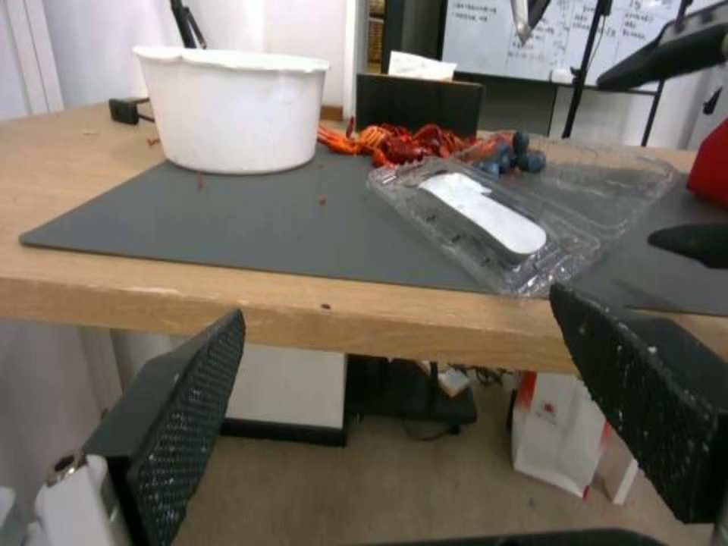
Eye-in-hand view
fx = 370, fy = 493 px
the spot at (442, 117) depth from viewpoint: 0.68m.
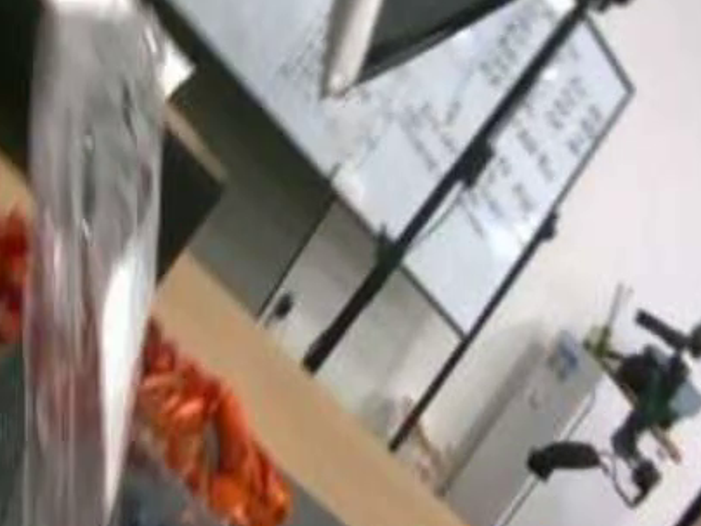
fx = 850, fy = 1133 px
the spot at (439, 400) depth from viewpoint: 3.16m.
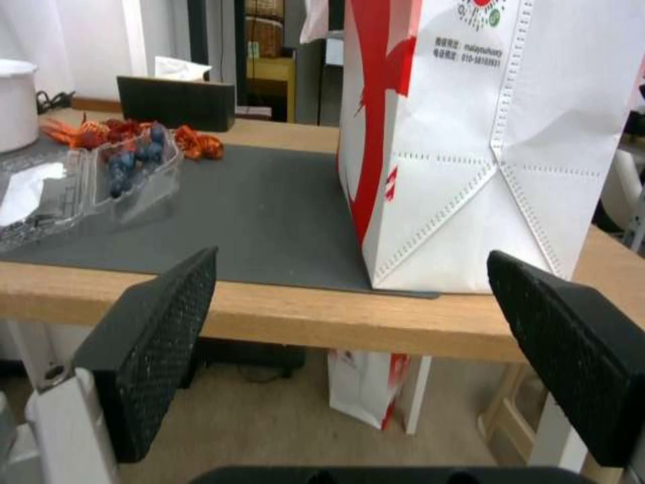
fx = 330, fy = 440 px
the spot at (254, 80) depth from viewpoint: 2.35m.
